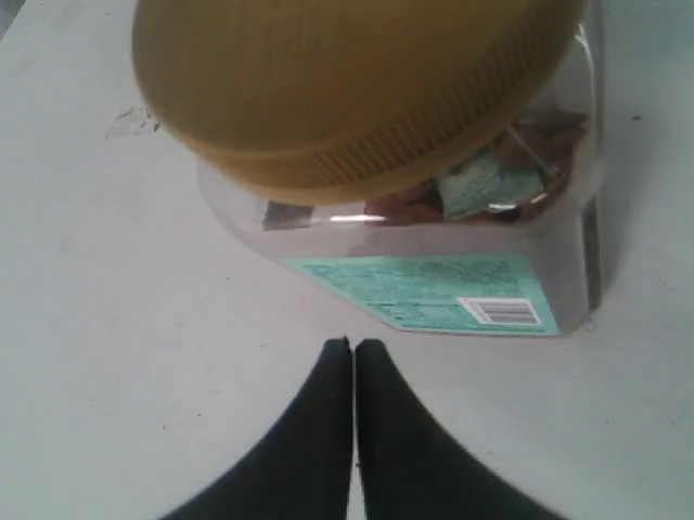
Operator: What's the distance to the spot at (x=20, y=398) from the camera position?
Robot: 12.8 in.
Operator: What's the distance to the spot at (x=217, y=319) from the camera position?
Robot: 11.3 in.
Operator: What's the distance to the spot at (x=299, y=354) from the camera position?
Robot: 10.3 in.
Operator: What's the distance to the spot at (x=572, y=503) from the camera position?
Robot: 7.7 in.
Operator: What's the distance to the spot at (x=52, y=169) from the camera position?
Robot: 15.5 in.
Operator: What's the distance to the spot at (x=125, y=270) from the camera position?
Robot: 12.9 in.
